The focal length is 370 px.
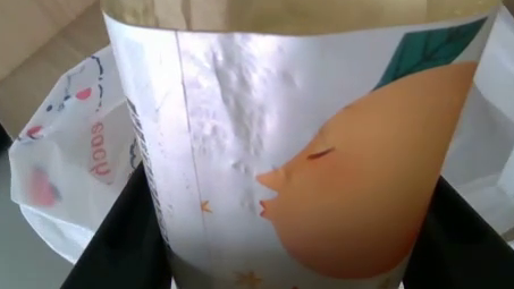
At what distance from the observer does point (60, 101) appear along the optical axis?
233 millimetres

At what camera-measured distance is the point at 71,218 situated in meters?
0.211

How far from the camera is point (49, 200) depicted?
225 mm

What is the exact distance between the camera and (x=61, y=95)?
0.233 meters
